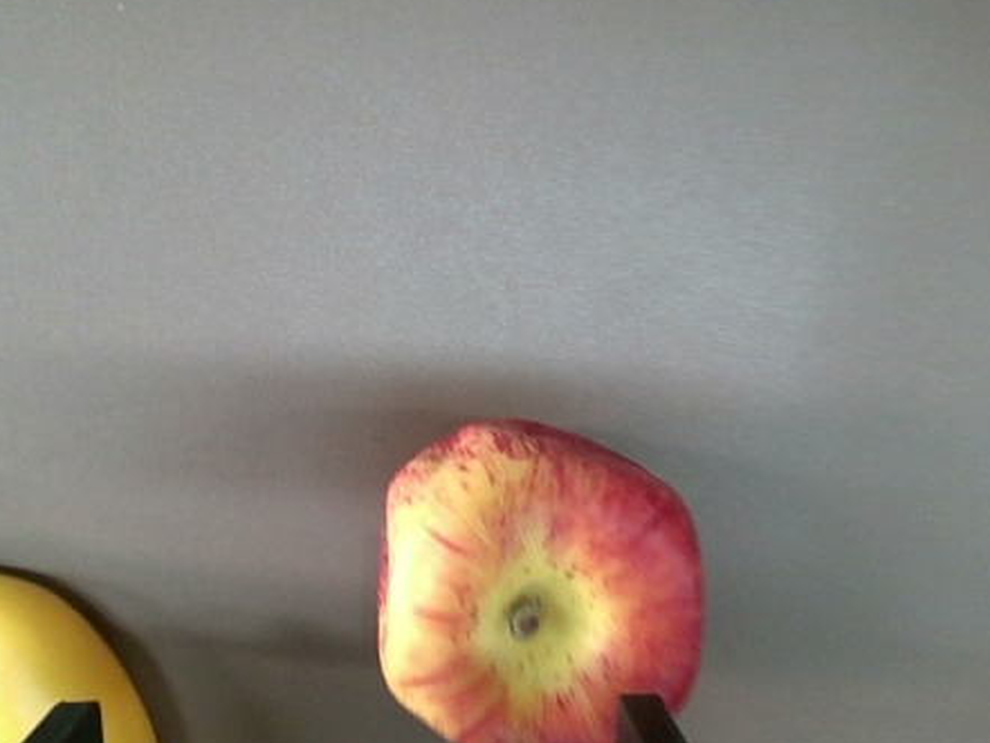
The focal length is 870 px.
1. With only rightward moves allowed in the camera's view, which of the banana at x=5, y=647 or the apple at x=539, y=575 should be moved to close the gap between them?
The banana
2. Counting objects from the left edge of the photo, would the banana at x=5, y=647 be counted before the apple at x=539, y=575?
Yes
